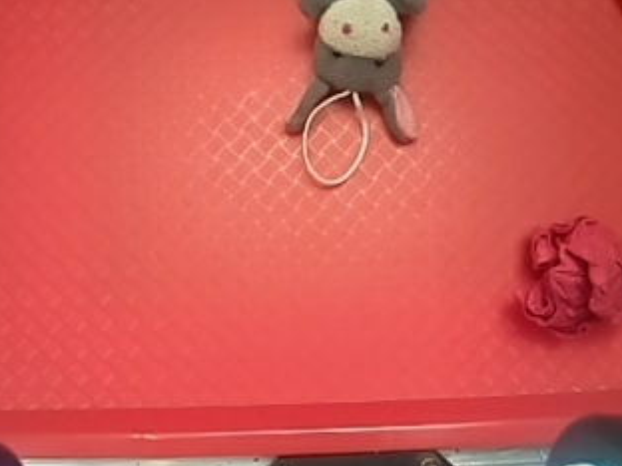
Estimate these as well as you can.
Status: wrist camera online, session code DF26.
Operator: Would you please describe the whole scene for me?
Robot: A grey plush toy with a pale face and a looped white cord lies near the top of a red surface with a woven-looking texture. A crumpled, dark pinkish-red item sits at the right side. Dark parts, probably of the gripper, show at the bottom corners, just beyond the surface's raised red edge.
Operator: Estimate depth: the red paper at pixel (x=579, y=275). Round it. Answer in a sentence.
Robot: I'd say 25 cm.
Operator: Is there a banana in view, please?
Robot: No, there isn't.
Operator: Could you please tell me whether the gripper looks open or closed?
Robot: It looks open.
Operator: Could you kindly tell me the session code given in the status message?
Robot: The session code is DF26.
